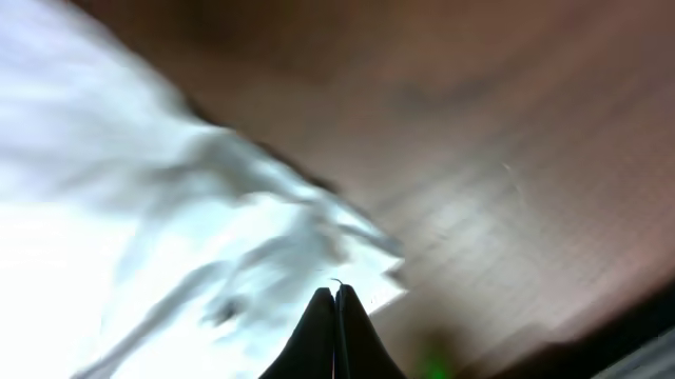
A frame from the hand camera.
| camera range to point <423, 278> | 0.20 metres. |
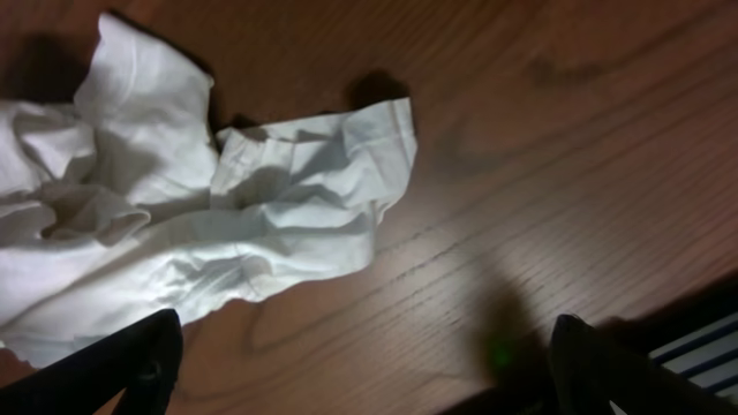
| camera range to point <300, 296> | 0.30 metres. |
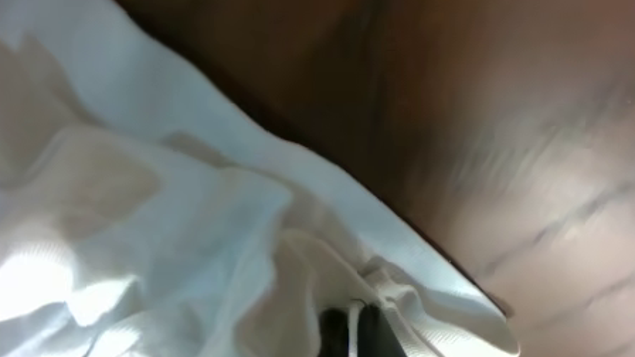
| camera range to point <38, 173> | 0.09 metres. |
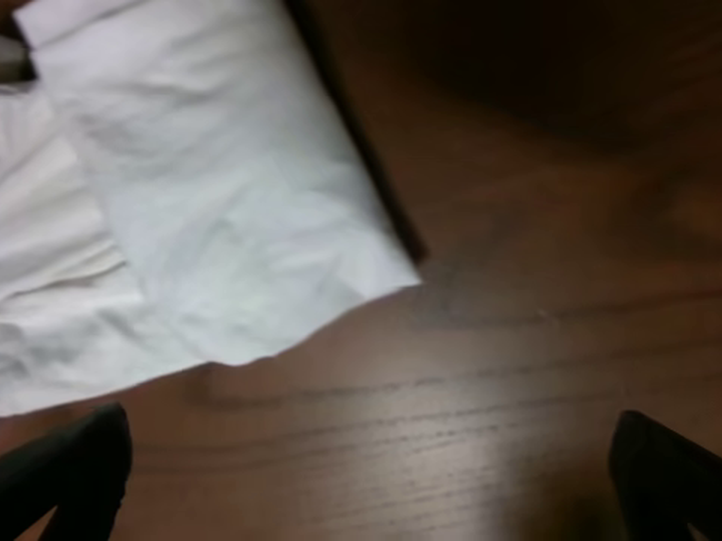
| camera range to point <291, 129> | 0.18 metres. |
